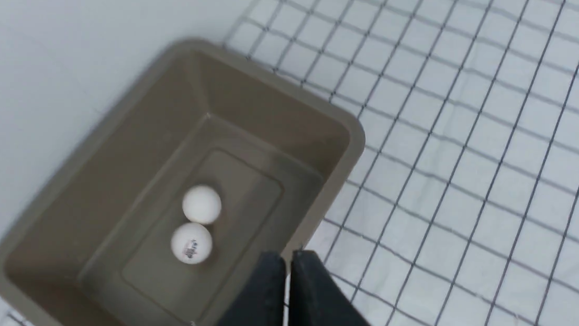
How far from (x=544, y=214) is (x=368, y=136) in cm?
19.1

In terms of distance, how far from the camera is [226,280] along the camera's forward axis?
466mm

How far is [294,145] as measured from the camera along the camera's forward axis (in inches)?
20.28

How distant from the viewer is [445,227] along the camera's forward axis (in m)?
0.480

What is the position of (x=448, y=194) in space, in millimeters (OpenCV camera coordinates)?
(164, 32, 495)

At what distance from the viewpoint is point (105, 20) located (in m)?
0.401

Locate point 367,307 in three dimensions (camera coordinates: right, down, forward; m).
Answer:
(0.073, 0.137, 0.450)

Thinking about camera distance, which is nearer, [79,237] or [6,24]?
[6,24]

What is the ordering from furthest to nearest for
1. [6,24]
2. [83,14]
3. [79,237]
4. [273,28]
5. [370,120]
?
[273,28], [370,120], [79,237], [83,14], [6,24]

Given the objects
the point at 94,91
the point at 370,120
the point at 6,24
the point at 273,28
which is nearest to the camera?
the point at 6,24

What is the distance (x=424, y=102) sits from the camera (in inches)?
21.39

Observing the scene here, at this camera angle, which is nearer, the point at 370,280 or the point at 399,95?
the point at 370,280

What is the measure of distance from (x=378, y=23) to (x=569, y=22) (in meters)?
0.227

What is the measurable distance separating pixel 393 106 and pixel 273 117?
14.2 centimetres

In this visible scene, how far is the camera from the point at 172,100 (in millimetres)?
499

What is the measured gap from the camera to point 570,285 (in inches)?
17.77

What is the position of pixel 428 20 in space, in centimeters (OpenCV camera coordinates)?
(17.1, -17.5, 59.2)

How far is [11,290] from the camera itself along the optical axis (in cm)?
37.9

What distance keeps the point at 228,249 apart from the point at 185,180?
0.094 m

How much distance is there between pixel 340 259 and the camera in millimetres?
470

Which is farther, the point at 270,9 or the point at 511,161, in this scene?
the point at 270,9

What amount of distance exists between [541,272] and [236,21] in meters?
0.435

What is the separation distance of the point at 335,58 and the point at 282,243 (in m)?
0.236
